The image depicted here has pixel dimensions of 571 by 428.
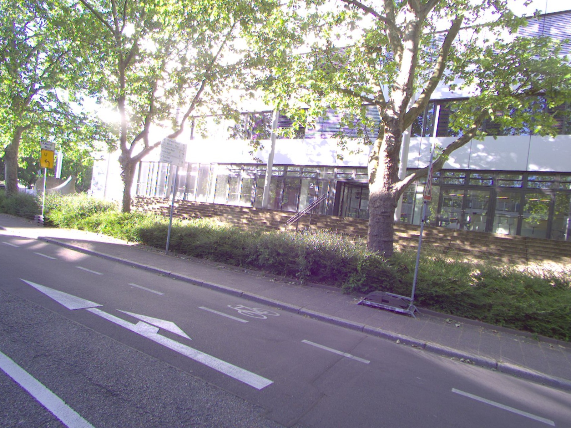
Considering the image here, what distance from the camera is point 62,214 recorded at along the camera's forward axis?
1441cm

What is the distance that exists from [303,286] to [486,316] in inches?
153

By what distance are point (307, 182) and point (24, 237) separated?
16915 mm

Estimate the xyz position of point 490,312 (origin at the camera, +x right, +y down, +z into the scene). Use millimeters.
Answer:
(4065, 1885, 7118)

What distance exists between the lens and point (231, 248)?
34.0ft

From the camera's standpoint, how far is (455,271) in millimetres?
8061

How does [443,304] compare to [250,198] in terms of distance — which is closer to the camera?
[443,304]

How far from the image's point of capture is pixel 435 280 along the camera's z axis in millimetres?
7595

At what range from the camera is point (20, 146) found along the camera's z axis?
21621 mm

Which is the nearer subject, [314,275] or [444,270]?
[444,270]

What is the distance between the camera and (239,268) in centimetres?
994

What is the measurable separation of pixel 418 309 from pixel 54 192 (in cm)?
1785

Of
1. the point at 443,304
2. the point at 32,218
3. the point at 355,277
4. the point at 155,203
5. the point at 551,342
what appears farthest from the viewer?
the point at 155,203

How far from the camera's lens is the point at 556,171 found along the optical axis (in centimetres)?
1714

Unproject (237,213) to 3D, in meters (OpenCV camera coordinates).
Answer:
(-2.73, 0.00, 19.87)

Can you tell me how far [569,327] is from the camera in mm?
6418

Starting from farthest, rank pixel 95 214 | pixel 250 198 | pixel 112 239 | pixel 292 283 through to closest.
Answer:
pixel 250 198, pixel 95 214, pixel 112 239, pixel 292 283

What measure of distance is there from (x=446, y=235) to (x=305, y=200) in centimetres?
1125

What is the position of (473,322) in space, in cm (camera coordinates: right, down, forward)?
(369, 207, 702)

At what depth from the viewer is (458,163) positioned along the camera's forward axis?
1922cm

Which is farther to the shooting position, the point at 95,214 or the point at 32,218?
the point at 32,218

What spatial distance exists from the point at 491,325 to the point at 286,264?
4.60 metres

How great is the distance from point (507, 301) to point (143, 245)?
35.0 ft
